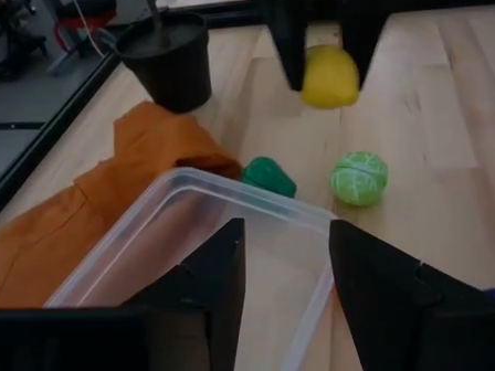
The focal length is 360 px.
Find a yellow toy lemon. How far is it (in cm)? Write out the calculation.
Location: (332, 77)
Edge pixels: (329, 45), (329, 108)
Size in the image = 108 - 45 = 63 px
True size ≈ 4.2 cm
Distance from the camera = focal length · true size / size in the image = 360 · 4.2 / 63 = 24.0 cm
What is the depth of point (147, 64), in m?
0.423
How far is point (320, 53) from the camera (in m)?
0.235
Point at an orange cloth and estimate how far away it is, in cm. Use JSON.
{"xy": [24, 261], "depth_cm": 32.4}
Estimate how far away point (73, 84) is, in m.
2.462
